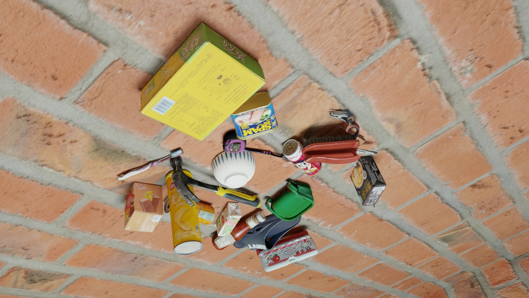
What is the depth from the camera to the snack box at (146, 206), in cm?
101.6
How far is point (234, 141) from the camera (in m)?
0.918
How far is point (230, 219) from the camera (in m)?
1.175
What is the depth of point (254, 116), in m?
0.841
